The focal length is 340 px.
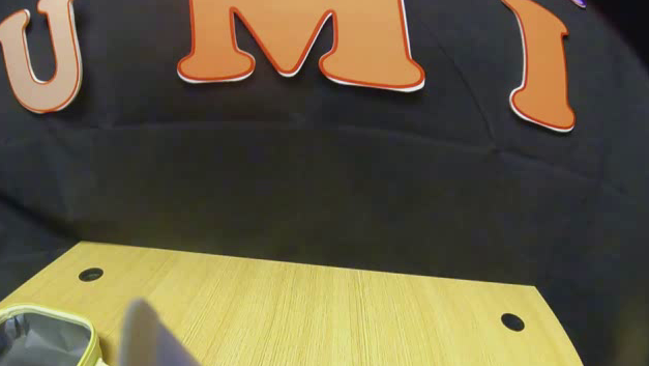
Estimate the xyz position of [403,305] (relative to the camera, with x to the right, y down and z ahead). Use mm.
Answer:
(146, 220, 526)

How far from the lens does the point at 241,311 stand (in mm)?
468

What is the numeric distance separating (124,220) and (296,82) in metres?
0.454

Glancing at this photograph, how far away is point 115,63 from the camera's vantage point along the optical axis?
0.444 metres

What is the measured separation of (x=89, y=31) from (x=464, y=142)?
0.629 metres

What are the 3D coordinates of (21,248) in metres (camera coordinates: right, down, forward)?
(-0.698, 0.133, 0.526)

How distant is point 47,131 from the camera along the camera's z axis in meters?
0.481

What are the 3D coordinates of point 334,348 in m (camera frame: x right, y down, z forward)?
(0.028, 0.252, 0.411)

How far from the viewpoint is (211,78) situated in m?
0.465

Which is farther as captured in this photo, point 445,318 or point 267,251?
point 267,251

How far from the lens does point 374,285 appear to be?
22.68 inches

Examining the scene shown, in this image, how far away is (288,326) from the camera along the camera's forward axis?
450mm

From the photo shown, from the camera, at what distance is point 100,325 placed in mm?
384

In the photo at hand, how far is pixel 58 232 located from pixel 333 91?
68.5cm

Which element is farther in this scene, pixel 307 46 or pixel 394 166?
pixel 394 166

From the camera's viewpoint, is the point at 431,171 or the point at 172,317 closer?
the point at 172,317

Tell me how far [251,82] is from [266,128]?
83 mm

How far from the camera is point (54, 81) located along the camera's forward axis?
43.9 cm

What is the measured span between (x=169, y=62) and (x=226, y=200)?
0.285 metres

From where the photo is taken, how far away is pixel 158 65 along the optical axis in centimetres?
45.3

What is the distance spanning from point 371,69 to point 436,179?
0.700 feet
